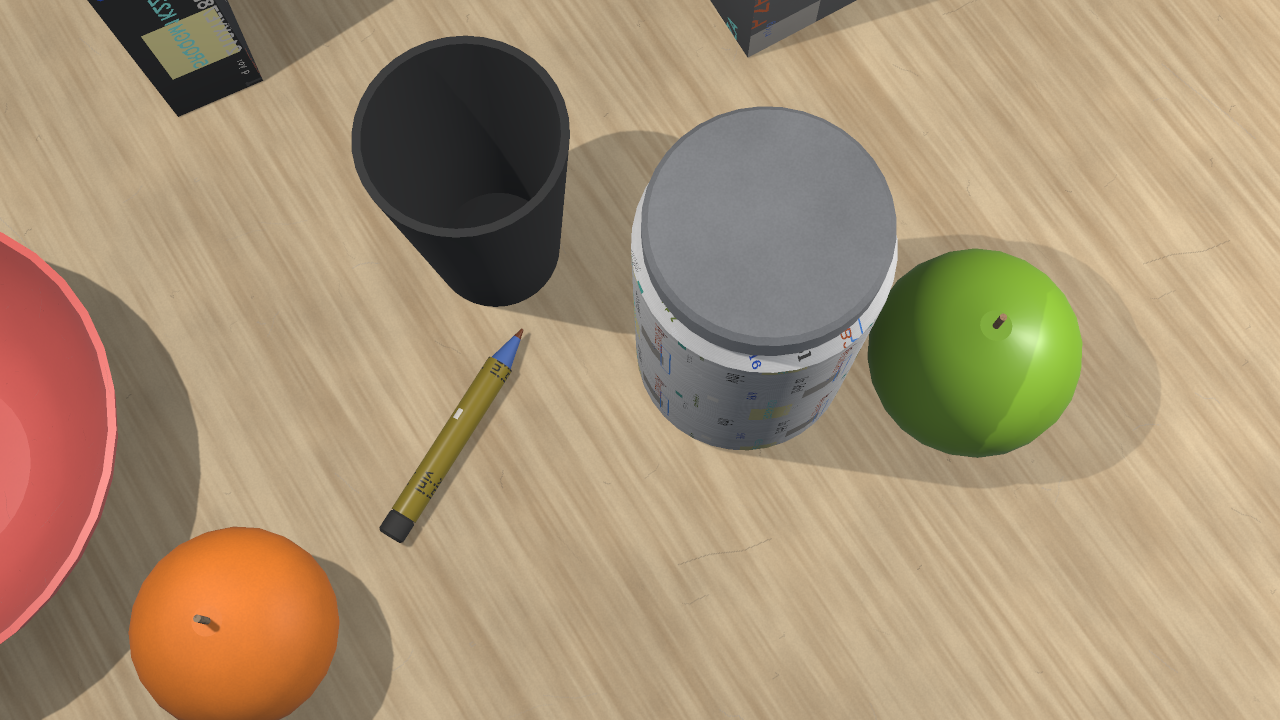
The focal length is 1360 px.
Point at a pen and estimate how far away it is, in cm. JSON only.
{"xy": [450, 442], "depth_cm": 52.5}
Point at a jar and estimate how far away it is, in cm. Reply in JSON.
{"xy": [758, 273], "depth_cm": 40.1}
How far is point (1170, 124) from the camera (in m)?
0.57
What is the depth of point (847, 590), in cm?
51.9
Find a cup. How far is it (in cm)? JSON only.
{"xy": [469, 163], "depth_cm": 53.3}
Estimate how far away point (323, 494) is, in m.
0.53
